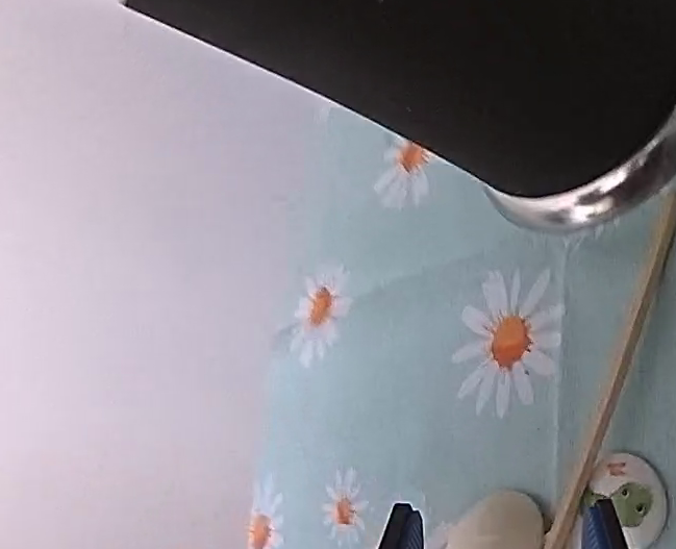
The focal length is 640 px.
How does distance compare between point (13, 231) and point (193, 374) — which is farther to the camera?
point (193, 374)

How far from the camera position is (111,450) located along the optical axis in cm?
134.2

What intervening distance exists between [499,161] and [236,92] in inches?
62.04

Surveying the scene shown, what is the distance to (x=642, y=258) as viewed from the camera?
0.184 m

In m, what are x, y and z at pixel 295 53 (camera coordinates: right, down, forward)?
(-0.014, -0.060, 0.168)

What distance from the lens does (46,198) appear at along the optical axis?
4.457 ft

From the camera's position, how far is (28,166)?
1344mm

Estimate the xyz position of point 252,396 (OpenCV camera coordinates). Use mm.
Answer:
(-214, 290, 1544)

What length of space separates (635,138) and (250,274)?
146.2 cm

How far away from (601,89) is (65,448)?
4.518 feet

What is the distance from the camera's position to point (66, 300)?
1349 mm

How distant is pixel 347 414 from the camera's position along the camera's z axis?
11.72 inches

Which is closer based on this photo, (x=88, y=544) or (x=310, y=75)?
(x=310, y=75)

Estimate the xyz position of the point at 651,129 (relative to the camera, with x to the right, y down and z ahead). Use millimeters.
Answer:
(96, -49, 182)

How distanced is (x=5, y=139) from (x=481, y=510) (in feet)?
4.775

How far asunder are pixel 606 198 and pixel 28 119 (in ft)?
4.821

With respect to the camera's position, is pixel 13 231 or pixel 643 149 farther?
pixel 13 231

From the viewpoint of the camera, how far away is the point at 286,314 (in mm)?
387

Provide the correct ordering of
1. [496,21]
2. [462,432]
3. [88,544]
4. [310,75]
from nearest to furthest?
[496,21] → [310,75] → [462,432] → [88,544]

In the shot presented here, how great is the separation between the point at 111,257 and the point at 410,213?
1.251 m

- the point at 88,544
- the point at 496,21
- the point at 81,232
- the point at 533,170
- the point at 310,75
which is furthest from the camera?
the point at 81,232

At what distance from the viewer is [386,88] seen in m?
0.176

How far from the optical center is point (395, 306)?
0.953 feet
